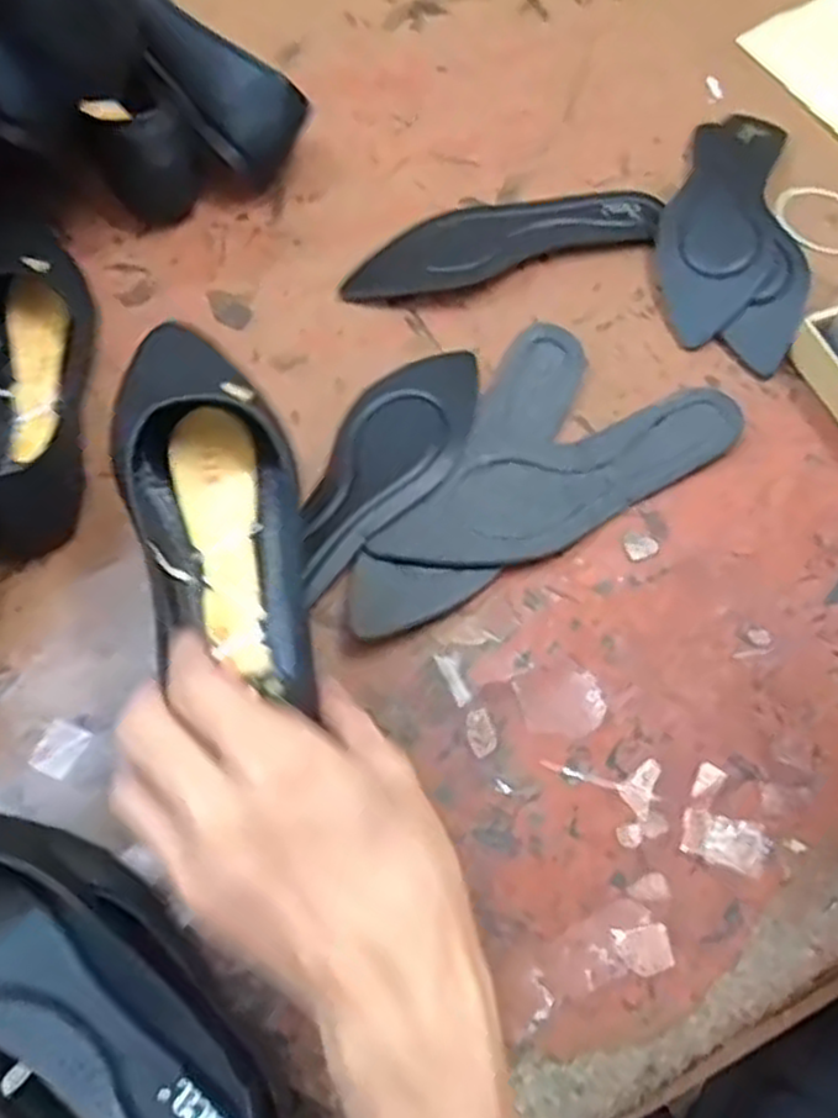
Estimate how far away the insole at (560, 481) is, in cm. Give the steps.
Edges: (365, 550), (743, 424)
Actual span: about 24.4 cm
Apparent span = sqrt((743 - 365)^2 + (550 - 424)^2) = 398 px
Focal length: about 880 px
Distance from the camera = focal length * actual span / apparent span = 880 * 24.4 / 398 = 53.9 cm
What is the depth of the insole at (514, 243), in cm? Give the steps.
Edges: (341, 287), (664, 204)
Actual span: about 23.8 cm
Apparent span = sqrt((664 - 341)^2 + (287 - 204)^2) = 333 px
Distance from the camera = focal length * actual span / apparent span = 880 * 23.8 / 333 = 62.9 cm
